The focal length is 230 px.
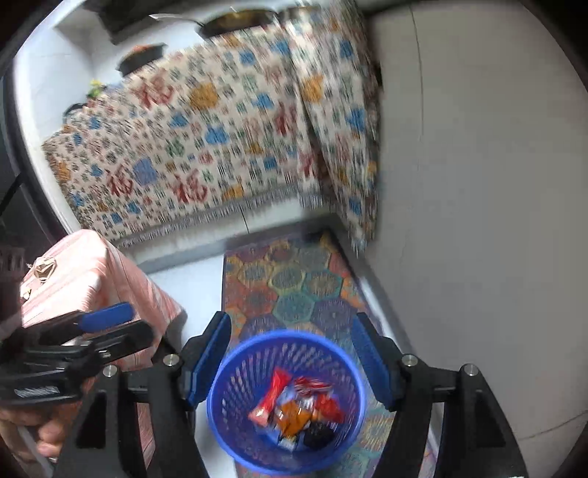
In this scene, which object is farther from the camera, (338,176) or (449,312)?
(338,176)

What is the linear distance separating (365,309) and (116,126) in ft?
3.24

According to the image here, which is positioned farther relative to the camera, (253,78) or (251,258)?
(251,258)

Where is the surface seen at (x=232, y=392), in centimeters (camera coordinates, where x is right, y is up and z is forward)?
(-11.3, -26.9, 37.1)

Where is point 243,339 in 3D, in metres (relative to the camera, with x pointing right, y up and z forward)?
(-0.144, -0.264, 0.654)

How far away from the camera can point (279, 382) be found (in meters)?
0.45

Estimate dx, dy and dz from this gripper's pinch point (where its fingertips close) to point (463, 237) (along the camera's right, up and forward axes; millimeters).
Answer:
(233, 59, 109)

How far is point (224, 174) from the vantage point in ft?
2.25

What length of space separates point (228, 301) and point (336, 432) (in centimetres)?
56.1

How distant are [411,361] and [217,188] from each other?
75.2 centimetres

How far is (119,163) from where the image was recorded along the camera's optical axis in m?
0.55

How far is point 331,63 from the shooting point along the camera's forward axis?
1.139 ft

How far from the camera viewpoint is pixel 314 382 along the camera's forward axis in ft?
1.52

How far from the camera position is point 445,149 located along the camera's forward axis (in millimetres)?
221

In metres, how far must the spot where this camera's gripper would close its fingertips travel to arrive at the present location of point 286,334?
0.27

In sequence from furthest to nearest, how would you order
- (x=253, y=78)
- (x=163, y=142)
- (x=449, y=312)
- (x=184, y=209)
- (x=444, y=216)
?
(x=184, y=209)
(x=163, y=142)
(x=253, y=78)
(x=449, y=312)
(x=444, y=216)

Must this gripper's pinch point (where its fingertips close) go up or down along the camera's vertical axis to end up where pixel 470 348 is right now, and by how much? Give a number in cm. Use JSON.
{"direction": "down", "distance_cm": 10.6}

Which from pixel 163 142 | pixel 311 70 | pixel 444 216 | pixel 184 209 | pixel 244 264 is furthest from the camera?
pixel 244 264

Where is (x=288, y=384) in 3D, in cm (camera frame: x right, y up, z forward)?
(-0.4, -30.0, 46.3)

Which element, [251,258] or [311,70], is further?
[251,258]

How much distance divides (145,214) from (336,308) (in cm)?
75.2

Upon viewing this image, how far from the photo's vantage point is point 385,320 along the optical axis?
61.2 centimetres

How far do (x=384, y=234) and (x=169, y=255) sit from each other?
849mm

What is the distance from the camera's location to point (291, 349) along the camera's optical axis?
16.26 inches

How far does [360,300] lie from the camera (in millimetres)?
687

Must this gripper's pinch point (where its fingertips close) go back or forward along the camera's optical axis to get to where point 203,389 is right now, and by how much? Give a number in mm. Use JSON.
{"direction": "back", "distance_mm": 59}

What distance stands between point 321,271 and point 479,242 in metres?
0.62
